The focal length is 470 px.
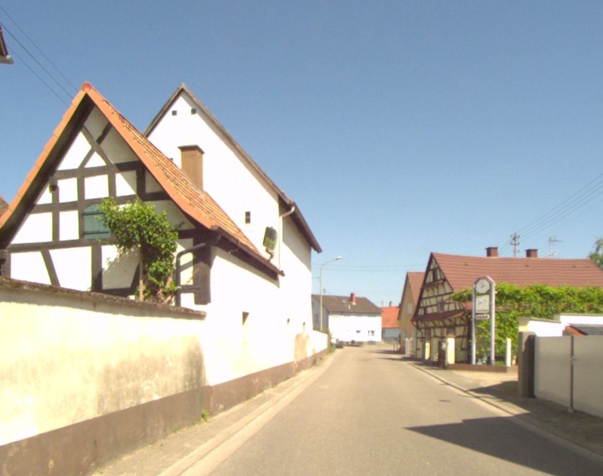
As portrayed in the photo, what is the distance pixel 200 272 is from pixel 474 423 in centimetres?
543

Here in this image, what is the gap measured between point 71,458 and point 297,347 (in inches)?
568

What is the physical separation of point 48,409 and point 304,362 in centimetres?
1683

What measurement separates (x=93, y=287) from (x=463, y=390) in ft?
31.7

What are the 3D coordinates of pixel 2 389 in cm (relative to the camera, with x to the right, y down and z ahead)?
(-242, 120, 353)

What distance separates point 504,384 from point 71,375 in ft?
41.6

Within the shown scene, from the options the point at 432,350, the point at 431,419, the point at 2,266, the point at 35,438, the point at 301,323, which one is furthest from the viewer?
the point at 432,350

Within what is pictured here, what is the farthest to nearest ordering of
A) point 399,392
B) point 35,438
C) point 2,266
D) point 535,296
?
point 535,296
point 399,392
point 2,266
point 35,438

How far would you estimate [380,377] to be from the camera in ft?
50.3

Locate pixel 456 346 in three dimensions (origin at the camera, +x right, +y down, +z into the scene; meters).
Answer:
(9.04, 6.45, 27.66)

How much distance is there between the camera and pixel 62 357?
4376mm

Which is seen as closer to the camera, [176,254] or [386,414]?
[386,414]

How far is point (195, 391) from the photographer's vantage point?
297 inches

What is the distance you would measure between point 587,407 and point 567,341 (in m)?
1.44

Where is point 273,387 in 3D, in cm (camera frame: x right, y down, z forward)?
(-84, 433, 1322)

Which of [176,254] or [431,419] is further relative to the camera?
[176,254]

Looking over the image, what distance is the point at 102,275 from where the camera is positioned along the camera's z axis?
350 inches

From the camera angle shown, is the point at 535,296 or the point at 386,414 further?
the point at 535,296

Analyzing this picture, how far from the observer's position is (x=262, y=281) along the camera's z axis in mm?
12455

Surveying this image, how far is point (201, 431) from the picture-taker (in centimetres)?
743

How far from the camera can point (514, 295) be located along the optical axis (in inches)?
940

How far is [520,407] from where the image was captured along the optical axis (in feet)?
31.3

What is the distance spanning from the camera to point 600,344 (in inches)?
343
